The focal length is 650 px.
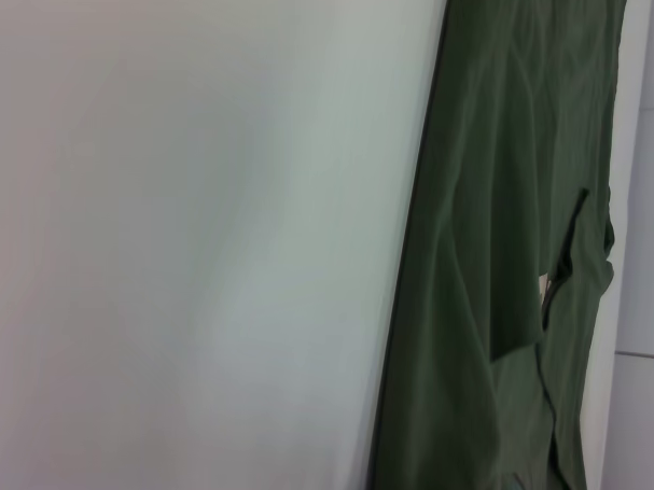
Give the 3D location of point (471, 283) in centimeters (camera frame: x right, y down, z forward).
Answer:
(5.1, 1.4, 23.3)

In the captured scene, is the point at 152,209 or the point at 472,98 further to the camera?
the point at 472,98

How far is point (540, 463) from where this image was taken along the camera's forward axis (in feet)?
1.361

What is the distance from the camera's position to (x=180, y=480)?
0.398ft

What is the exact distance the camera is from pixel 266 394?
0.471ft

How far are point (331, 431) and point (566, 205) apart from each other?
331 mm

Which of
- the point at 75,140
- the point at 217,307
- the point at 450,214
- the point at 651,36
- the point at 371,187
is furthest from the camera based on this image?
the point at 651,36

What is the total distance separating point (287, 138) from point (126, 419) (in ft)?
0.225

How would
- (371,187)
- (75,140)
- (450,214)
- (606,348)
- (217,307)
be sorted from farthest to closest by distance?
(606,348) > (450,214) > (371,187) > (217,307) > (75,140)

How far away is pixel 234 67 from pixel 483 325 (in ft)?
0.466

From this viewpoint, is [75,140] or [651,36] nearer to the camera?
[75,140]

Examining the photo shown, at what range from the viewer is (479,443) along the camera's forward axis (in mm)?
212

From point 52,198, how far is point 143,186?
0.016m

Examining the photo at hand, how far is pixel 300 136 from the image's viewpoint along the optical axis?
5.90 inches

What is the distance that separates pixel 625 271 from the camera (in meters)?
0.946

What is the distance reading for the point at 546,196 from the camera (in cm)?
34.4

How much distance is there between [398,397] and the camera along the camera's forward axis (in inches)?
7.91

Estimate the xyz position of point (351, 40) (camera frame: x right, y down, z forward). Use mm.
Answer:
(6, -52, 169)

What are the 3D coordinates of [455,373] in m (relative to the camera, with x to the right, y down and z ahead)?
(0.042, 0.042, 0.217)

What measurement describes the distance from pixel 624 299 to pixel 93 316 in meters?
0.947

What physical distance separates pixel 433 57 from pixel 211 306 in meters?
0.133

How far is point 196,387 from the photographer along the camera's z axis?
4.86 inches

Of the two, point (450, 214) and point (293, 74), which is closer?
point (293, 74)
